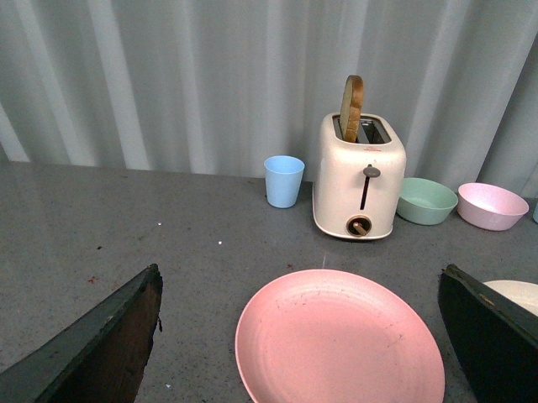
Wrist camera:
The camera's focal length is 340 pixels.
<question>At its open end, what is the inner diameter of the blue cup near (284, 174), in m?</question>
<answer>0.072</answer>
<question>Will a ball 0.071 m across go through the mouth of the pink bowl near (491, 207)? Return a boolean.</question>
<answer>True</answer>
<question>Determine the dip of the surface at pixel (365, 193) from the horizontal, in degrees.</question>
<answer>87</answer>
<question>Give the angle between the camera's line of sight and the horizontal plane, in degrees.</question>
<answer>31</answer>
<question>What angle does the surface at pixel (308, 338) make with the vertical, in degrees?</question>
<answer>89</answer>
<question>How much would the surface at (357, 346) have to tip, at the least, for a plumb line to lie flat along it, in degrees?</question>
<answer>90</answer>
